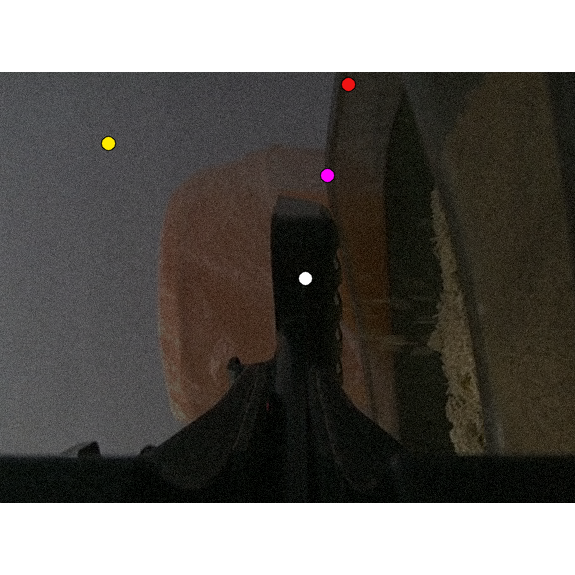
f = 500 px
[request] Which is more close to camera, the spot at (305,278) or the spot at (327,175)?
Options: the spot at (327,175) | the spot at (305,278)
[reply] the spot at (305,278)
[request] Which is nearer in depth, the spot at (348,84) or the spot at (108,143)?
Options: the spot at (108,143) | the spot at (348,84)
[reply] the spot at (348,84)
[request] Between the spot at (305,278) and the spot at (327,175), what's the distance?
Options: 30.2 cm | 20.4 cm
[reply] 20.4 cm
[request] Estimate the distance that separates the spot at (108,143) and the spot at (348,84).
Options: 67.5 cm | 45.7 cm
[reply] 67.5 cm
